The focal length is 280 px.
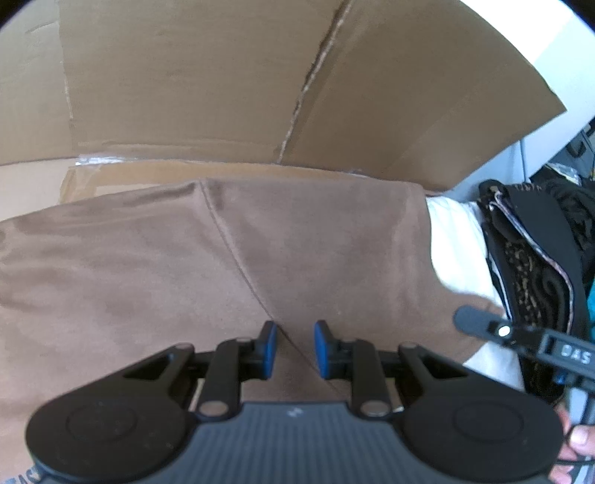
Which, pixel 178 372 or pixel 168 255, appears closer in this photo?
pixel 178 372

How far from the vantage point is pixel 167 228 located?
7.06 inches

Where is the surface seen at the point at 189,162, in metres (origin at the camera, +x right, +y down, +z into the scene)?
(-0.099, -0.094, 0.239)

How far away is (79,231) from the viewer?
0.15 m

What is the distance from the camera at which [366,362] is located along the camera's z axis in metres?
0.09

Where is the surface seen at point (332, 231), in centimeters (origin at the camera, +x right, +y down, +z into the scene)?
(3.1, -2.4, 21.9)

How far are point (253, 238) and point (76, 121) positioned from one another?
8.36 inches

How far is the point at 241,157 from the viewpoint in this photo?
0.828 ft

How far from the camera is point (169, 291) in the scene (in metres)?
0.16

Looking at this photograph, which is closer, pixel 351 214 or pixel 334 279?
pixel 334 279

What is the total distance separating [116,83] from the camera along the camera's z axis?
156mm

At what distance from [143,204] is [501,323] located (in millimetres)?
291

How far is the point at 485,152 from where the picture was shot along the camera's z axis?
0.25 m

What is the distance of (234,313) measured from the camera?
170 millimetres

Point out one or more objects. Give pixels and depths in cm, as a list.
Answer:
- brown garment [223,261]: 18.3 cm

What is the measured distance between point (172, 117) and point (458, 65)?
24.3cm

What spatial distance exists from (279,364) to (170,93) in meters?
0.22
